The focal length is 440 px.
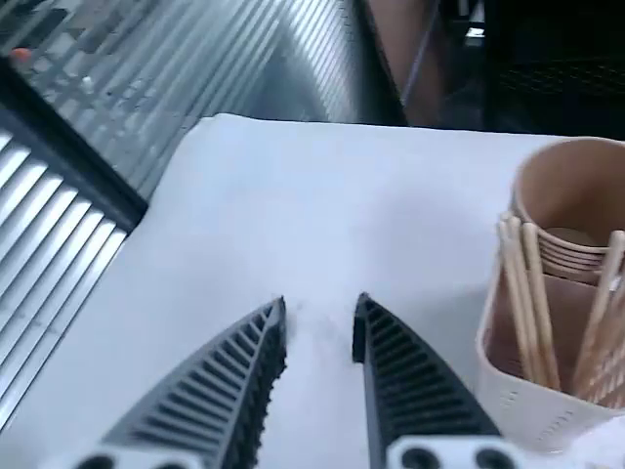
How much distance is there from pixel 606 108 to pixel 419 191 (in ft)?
1.398

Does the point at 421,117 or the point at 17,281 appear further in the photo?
the point at 421,117

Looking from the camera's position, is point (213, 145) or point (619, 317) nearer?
point (619, 317)

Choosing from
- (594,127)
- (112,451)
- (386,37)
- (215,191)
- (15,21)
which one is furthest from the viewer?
(386,37)

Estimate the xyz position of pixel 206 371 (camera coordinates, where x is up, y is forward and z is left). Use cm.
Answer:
(-3.0, 9.7, 2.3)

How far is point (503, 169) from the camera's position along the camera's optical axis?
47.3cm

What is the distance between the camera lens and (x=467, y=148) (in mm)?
505

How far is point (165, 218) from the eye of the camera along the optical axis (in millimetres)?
582

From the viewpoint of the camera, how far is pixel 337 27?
1.060m

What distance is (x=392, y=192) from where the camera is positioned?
500mm

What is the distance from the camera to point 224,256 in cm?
51.8

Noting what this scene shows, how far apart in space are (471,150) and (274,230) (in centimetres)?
24.2

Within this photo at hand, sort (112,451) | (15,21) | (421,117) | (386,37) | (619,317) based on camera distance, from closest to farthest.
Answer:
(112,451) < (619,317) < (15,21) < (386,37) < (421,117)

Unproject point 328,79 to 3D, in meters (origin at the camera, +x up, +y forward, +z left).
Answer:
(0.374, 1.062, -0.038)

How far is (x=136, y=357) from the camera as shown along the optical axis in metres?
0.473

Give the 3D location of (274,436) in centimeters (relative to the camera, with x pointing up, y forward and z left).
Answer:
(-17.6, 38.9, 3.3)

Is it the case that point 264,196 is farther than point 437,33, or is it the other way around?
point 437,33

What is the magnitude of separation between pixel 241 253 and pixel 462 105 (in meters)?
1.136

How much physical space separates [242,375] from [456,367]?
322mm

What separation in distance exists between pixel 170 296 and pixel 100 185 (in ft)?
0.518

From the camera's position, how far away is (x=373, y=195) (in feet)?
1.659

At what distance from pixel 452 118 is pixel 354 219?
3.383 feet

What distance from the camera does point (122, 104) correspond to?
0.583 m
